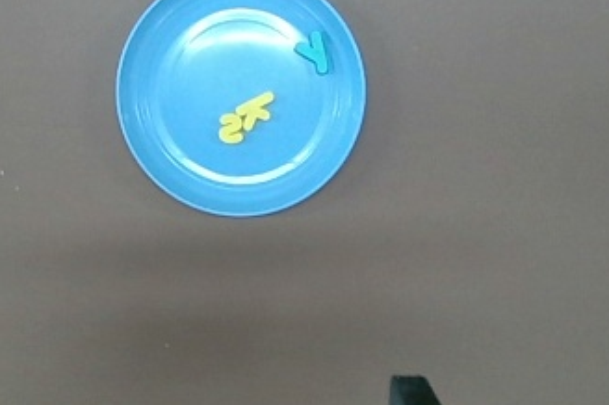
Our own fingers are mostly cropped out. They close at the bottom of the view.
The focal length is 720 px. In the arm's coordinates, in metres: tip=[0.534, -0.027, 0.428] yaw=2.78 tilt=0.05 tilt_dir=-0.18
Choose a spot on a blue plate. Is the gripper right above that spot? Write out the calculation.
Blue plate: at (242, 88)
Spot straight below the gripper: (240, 144)
Error right in the picture ≈ 0.002 m
Error up in the picture ≈ 0.046 m
Picture right, in the arm's axes = (cos(yaw), sin(yaw)) = (cos(2.78), sin(2.78)) = (-0.935, 0.354)
Picture up, in the arm's axes = (-sin(yaw), cos(yaw)) = (-0.354, -0.935)
Move = error right × picture right + error up × picture up = 0.002 × (-0.935, 0.354) + 0.046 × (-0.354, -0.935) = (-0.018, -0.042) m
New position = tip + move = (0.534, -0.027) + (-0.018, -0.042) = (0.516, -0.069) m
Length of the move = √((-0.018)² + (-0.042)²) = 0.046 m
Lined up (within 0.02 m)? 0.046 ≥ 0.02, so no
